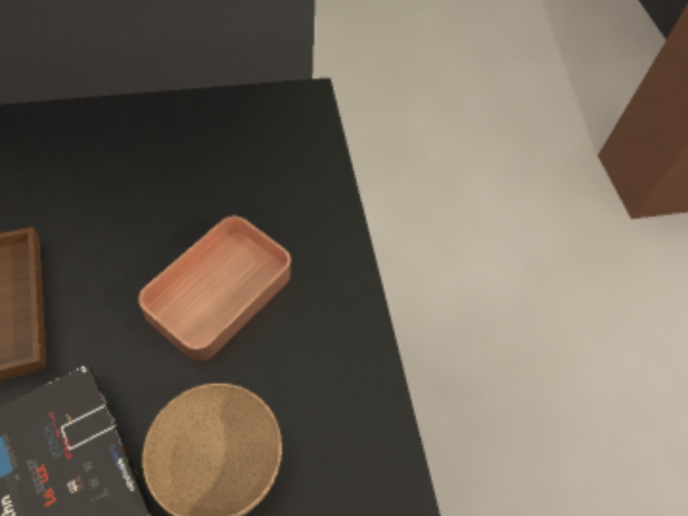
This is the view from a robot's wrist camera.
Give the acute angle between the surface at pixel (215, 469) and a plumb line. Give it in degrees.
90
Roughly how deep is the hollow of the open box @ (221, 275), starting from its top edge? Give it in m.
0.019
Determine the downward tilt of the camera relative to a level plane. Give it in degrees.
58
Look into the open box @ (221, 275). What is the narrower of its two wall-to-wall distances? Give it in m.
0.062
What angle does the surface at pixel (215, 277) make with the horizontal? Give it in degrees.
0
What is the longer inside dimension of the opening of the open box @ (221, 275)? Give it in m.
0.098
